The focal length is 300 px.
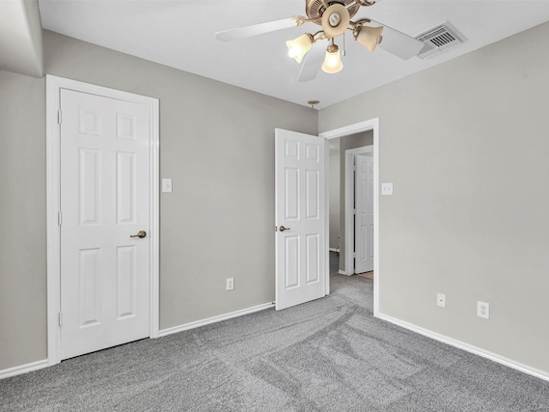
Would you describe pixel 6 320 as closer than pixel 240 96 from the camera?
Yes

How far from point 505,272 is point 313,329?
1627 mm

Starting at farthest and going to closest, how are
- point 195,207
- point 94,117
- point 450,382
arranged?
point 195,207 > point 94,117 > point 450,382

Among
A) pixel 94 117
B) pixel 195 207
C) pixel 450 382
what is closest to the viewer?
pixel 450 382

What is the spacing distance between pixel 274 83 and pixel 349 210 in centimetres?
253

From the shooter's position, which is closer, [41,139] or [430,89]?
[41,139]

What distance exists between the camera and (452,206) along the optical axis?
251 centimetres

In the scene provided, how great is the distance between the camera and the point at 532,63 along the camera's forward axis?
2.06 m

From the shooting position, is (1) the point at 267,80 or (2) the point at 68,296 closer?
(2) the point at 68,296

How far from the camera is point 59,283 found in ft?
7.41

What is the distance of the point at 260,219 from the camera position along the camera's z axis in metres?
3.37

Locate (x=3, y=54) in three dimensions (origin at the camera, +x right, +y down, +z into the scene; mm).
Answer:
(-1627, -911, 1876)

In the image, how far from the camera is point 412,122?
2820 millimetres

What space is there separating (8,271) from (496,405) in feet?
10.5

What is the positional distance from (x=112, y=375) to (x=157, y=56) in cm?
246

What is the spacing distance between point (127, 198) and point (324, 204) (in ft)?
7.28

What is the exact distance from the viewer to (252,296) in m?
3.30

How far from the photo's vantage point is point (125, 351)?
2.43 metres

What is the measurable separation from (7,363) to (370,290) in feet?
11.9

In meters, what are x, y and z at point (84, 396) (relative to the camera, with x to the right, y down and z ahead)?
(-1.16, 1.17, 1.90)

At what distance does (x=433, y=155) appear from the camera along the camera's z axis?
8.73 ft

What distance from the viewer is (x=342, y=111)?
140 inches

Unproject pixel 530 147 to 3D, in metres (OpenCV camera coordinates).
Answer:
(1.79, -0.41, 2.07)
